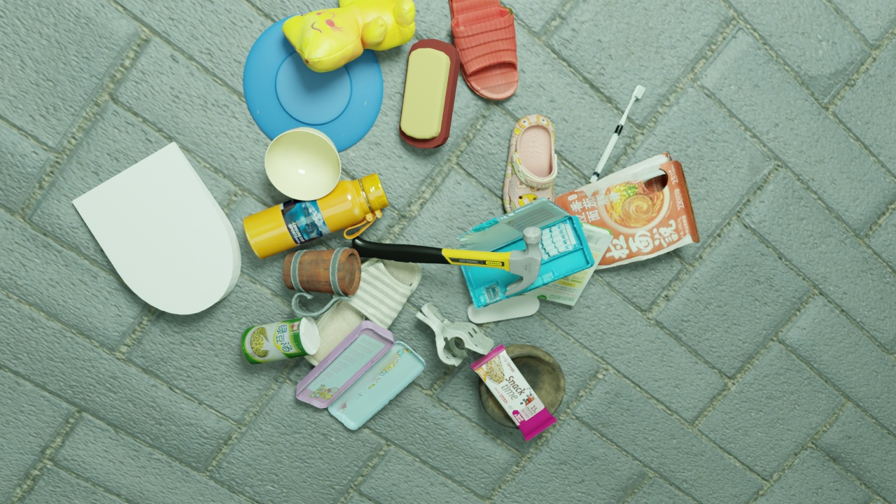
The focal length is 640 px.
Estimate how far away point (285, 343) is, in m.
1.077
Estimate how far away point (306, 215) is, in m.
1.038
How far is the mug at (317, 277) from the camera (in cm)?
108.5
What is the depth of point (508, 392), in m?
1.160
